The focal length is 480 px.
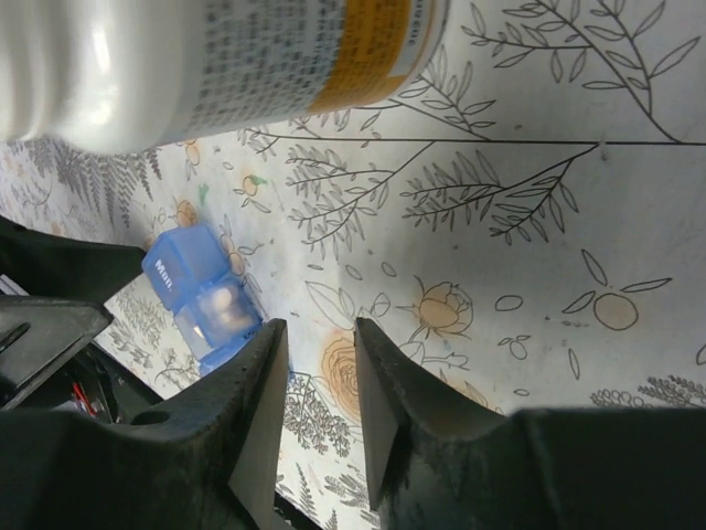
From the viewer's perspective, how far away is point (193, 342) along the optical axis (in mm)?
217

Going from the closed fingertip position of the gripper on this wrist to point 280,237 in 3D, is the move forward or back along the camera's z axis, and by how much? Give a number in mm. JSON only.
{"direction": "forward", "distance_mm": 37}

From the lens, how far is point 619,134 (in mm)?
101

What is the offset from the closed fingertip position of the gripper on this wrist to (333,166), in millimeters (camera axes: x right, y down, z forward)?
(4, -52, 6)

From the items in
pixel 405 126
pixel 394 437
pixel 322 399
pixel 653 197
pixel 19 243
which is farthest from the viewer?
pixel 19 243

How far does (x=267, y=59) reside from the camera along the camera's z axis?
0.264 feet

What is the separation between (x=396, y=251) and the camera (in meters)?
0.15

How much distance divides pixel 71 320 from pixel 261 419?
16.5cm

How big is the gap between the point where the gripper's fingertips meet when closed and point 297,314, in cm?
4.9

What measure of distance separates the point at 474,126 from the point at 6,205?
0.52 meters

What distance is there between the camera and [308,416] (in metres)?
0.22

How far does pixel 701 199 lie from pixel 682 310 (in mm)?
24

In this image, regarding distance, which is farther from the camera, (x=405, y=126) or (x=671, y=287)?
(x=405, y=126)

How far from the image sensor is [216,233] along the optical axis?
0.21 meters

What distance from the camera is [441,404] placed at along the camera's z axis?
8.2 cm

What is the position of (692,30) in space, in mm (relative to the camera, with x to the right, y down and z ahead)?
(60, -42, 89)

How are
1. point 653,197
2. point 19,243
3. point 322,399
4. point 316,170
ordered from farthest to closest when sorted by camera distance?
point 19,243 → point 322,399 → point 316,170 → point 653,197

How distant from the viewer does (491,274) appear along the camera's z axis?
0.432 feet

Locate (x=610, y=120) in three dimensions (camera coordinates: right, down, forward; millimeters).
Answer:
(53, -30, 102)

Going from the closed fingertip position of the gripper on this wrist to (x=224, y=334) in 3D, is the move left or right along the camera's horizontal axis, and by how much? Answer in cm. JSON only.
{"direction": "left", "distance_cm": 4.7}

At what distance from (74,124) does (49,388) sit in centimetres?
46.3

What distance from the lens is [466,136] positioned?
0.12m

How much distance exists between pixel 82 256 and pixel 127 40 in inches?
9.22

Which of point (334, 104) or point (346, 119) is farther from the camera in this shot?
point (346, 119)

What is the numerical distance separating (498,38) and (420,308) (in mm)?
78

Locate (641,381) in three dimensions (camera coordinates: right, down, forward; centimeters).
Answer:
(6.8, 2.7, 11.5)

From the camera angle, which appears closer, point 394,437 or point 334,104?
point 394,437
